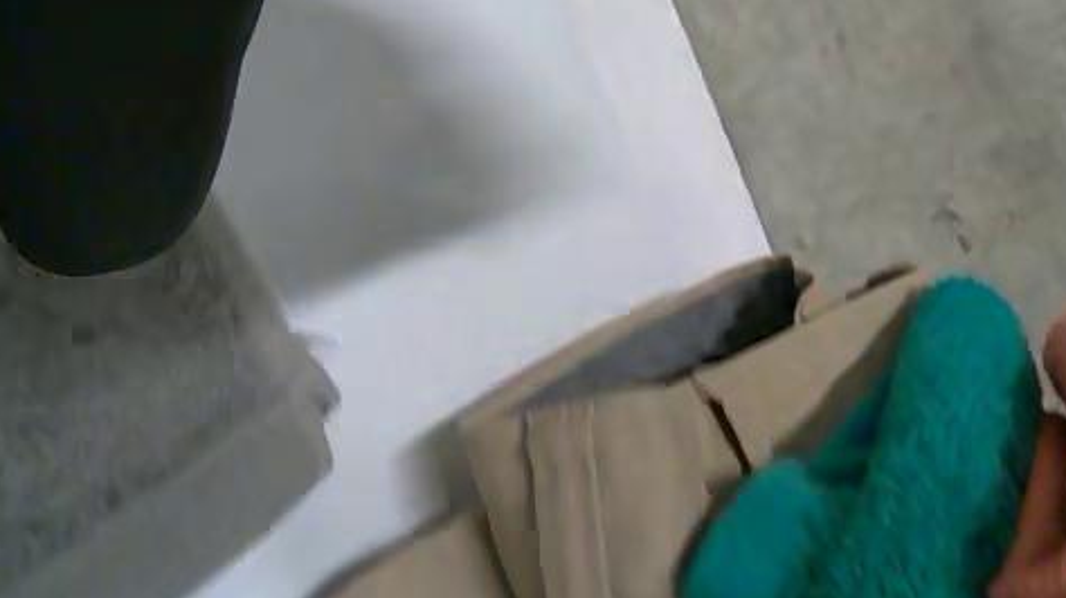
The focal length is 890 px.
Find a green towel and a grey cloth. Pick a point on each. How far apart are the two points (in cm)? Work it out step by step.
Green towel: at (848, 565), depth ≈ 14.7 cm
Grey cloth: at (133, 414), depth ≈ 14.5 cm
Difference in the image plane ≈ 12.1 cm
Depth difference = 14.7 − 14.5 = 0.2 cm
Distance = √(difference in the image plane² + depth difference²) = √(12.1² + 0.2²) = 12.1 cm
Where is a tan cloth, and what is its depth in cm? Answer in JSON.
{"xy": [603, 452], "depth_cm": 16.4}
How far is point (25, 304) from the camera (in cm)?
13.5
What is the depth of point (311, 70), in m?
0.213
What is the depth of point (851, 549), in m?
0.149
